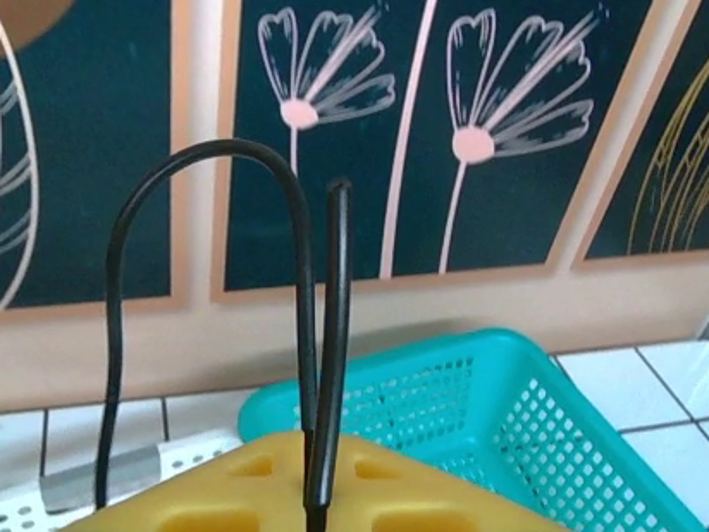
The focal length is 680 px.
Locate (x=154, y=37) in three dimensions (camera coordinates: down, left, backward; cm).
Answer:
(-14.2, 12.5, -40.6)

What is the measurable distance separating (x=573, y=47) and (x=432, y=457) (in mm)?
354

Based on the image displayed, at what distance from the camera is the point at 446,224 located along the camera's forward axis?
590mm

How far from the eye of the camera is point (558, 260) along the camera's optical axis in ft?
2.183

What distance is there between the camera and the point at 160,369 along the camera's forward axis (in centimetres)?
59.5

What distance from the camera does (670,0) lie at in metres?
0.510

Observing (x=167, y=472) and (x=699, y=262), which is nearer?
(x=167, y=472)

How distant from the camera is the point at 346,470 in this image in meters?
0.083

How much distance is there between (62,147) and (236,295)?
0.193m

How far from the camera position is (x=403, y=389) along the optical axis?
22.01 inches

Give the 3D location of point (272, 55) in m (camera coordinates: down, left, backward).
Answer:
(-0.139, 0.054, -0.440)

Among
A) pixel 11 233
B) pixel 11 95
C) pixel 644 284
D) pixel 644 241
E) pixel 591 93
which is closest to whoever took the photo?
pixel 11 95

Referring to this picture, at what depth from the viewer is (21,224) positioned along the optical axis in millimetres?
463

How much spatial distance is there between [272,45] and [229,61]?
0.098ft

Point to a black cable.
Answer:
(202, 147)

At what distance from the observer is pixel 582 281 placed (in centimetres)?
69.7

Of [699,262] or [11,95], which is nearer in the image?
[11,95]

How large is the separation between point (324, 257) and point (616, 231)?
29.0 centimetres
